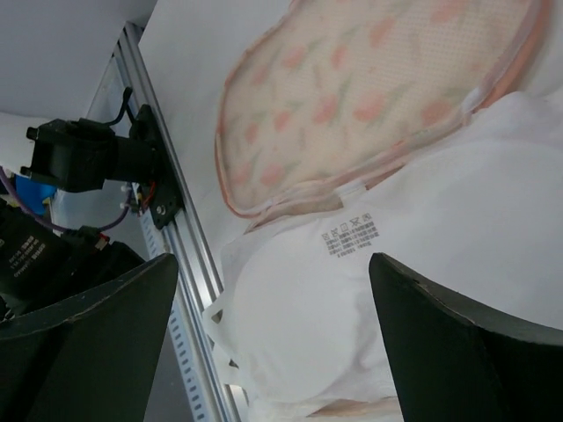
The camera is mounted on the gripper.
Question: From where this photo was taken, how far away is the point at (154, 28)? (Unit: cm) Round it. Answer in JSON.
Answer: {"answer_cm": 54}

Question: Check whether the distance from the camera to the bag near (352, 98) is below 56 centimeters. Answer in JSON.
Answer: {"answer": true}

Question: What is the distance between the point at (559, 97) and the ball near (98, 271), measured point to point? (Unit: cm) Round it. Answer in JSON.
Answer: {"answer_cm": null}

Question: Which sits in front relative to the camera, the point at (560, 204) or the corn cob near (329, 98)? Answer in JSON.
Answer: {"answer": null}

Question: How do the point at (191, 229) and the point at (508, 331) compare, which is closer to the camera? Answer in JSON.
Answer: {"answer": "point at (508, 331)"}

